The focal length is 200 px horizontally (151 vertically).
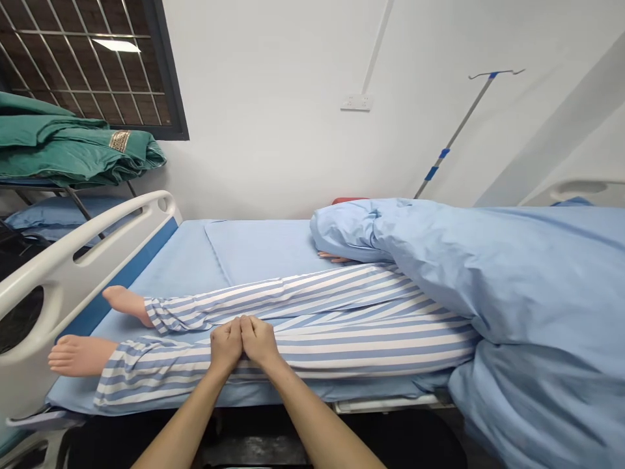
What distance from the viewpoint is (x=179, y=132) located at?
3.423ft

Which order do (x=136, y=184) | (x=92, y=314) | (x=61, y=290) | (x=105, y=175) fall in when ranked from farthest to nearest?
(x=136, y=184)
(x=105, y=175)
(x=92, y=314)
(x=61, y=290)

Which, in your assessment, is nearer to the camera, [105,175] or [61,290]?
[61,290]

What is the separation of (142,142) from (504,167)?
188.3 cm

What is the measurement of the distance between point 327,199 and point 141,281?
1326 mm

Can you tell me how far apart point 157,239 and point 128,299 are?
414mm

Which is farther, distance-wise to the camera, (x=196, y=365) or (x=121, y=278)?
(x=121, y=278)

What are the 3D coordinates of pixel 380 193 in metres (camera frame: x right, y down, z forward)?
(0.463, -0.389, 1.572)

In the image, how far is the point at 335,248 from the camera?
0.79 m

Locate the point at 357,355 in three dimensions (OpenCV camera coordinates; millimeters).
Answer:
(84, 315, 430)

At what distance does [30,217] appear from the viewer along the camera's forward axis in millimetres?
899

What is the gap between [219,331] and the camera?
358mm

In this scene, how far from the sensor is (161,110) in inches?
41.49

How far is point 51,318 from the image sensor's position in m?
0.31

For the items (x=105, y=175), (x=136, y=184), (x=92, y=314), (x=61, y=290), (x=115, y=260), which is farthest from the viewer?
(x=136, y=184)

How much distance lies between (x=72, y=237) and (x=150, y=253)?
0.32m

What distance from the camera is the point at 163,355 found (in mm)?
353

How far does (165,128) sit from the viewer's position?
1035 millimetres

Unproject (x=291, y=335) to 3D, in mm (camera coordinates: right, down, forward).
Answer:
(-48, 290, 443)

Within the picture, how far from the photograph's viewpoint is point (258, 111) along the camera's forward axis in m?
1.09

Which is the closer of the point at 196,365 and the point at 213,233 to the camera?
the point at 196,365

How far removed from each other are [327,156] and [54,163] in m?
1.38

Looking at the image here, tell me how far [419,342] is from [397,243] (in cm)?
28.4
